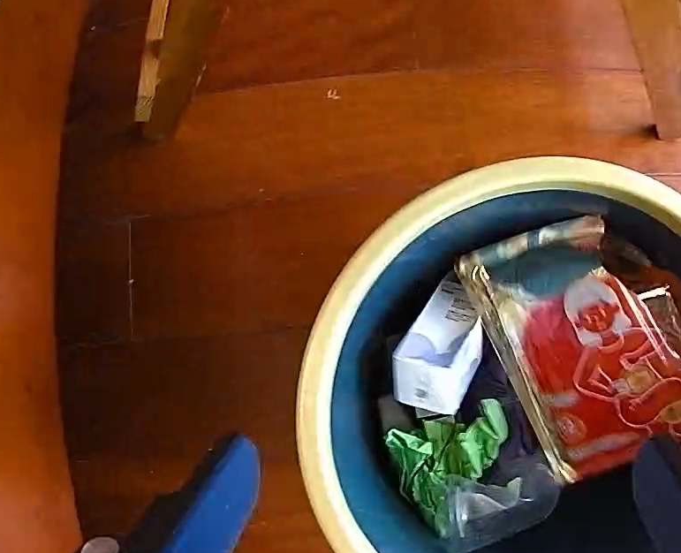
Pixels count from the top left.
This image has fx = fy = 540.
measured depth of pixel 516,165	23 centimetres
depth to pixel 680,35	27 centimetres
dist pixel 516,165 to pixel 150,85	26 centimetres
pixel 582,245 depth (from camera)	27 centimetres
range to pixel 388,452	33 centimetres
